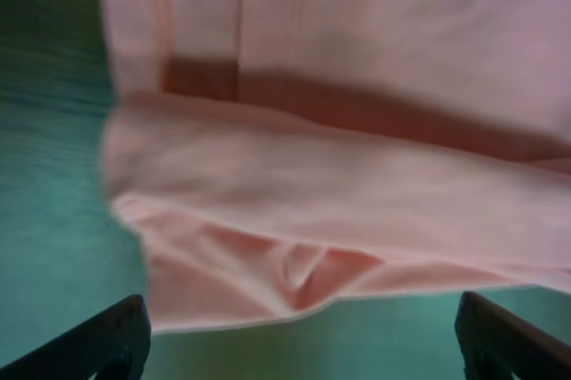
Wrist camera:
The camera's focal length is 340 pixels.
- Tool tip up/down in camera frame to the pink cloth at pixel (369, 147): up
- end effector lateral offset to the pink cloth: right: 2.1 centimetres
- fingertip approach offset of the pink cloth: 3.2 centimetres
